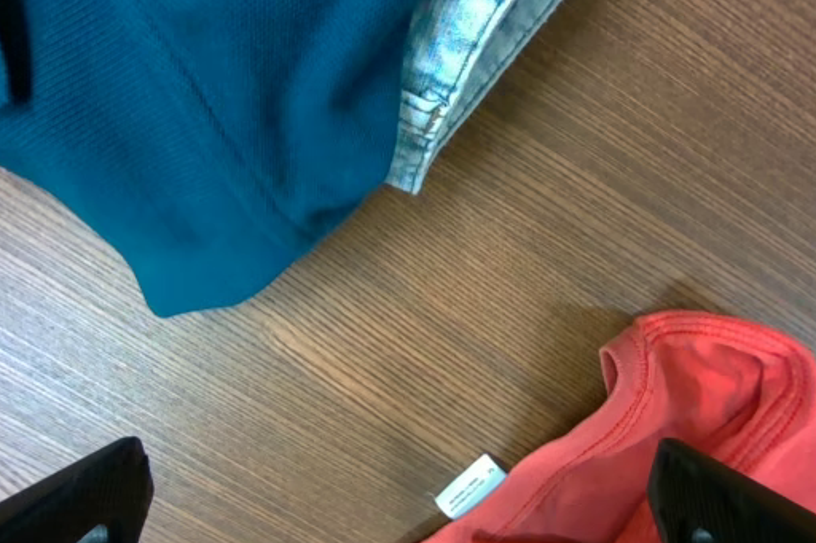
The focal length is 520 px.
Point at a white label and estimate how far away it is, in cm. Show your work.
Position in the image: (478, 480)
Edges: (443, 512), (496, 464)
Size in pixels = √((496 - 443)² + (512 - 464)²) = 72 px
Real size ≈ 3.4 cm
Distance = focal length · real size / size in pixels = 520 · 3.4 / 72 = 24.6 cm
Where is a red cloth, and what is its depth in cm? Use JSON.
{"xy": [713, 381], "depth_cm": 21.9}
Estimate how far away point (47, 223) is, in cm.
21.9
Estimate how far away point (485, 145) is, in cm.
21.2
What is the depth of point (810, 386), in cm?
20.4
